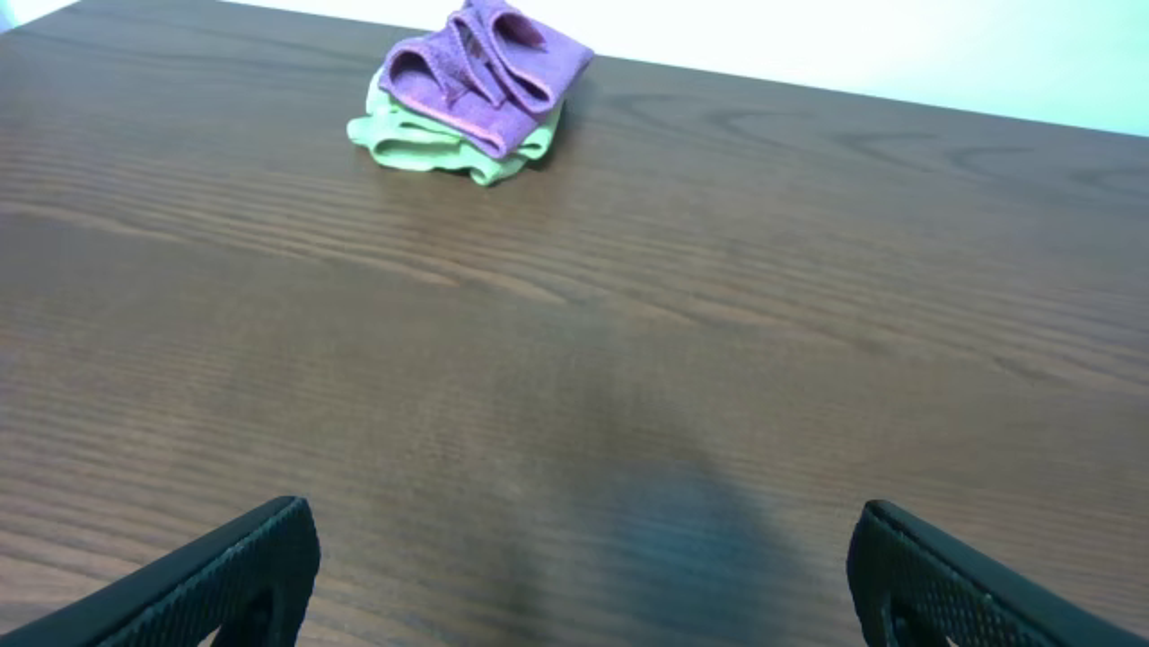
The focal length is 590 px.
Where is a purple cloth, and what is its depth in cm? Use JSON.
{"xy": [480, 74], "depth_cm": 36.0}
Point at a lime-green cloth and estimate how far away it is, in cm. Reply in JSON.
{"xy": [413, 144], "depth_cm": 37.8}
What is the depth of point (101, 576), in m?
0.204
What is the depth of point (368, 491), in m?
0.236
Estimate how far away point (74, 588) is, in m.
0.201
